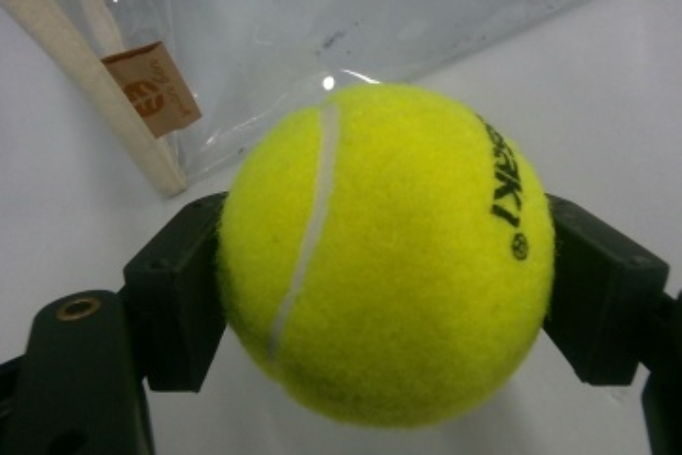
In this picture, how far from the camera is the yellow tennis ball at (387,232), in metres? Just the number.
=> 0.064
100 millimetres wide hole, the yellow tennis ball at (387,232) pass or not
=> yes
